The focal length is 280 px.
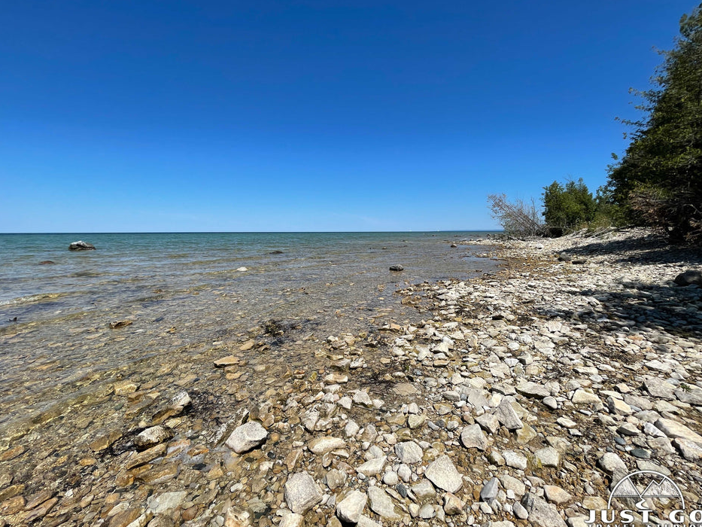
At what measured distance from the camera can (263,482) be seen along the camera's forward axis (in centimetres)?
270

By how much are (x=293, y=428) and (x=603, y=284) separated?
1098 centimetres

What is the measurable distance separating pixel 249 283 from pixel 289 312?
230 inches

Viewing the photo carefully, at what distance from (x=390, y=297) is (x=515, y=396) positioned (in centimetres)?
638

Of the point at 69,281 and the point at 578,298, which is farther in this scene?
the point at 69,281

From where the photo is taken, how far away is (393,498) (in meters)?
2.45

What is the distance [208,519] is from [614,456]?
385 cm

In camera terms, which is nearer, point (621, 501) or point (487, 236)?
point (621, 501)

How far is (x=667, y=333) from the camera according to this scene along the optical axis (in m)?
5.38

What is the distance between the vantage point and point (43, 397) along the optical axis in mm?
4330

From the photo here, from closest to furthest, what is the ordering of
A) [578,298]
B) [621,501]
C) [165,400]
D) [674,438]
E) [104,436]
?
1. [621,501]
2. [674,438]
3. [104,436]
4. [165,400]
5. [578,298]

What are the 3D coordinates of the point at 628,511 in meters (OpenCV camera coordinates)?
(2.25, 2.02, 2.26)

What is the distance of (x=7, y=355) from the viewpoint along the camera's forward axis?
570 cm

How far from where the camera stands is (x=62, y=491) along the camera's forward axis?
269 cm

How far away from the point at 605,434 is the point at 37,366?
365 inches

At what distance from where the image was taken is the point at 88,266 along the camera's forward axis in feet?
67.1

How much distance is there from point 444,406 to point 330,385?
5.75 feet

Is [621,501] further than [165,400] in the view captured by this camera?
No

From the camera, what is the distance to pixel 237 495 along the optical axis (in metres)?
2.59

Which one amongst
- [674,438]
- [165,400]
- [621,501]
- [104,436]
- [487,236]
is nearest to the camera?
[621,501]

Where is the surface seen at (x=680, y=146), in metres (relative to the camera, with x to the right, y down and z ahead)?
(14.98, -5.28, 13.13)

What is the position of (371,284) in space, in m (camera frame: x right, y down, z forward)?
(0.88, 1.03, 12.68)

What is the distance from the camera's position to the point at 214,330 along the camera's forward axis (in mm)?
7175
